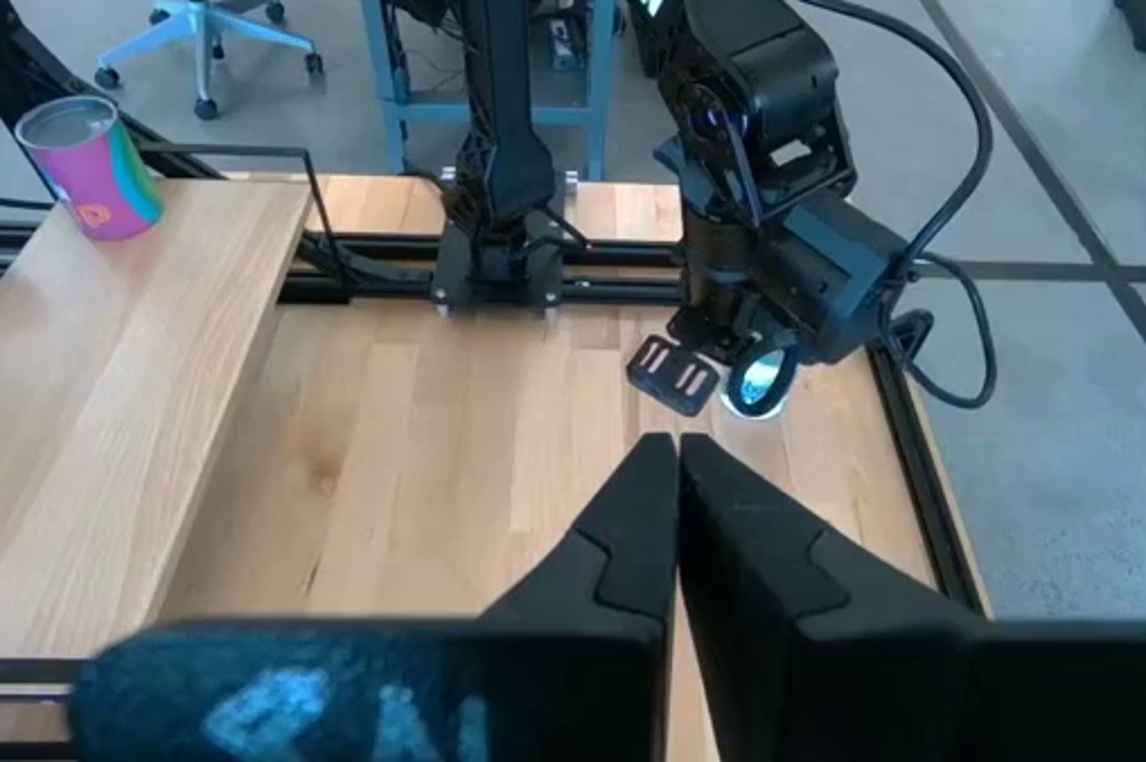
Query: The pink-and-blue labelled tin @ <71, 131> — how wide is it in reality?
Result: 0.063 metres
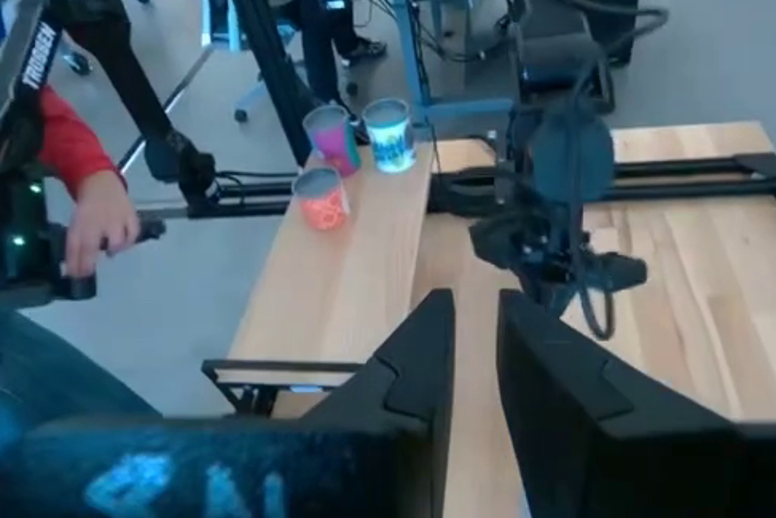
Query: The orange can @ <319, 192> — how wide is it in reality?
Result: 0.059 metres
